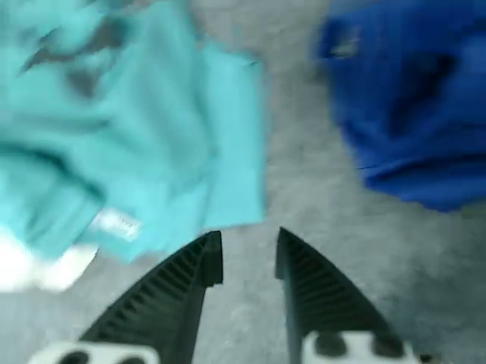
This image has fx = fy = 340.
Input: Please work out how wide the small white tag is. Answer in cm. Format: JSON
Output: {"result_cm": 1.6}
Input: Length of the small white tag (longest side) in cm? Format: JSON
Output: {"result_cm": 3.3}
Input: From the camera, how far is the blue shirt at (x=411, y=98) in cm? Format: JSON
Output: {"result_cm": 20.6}
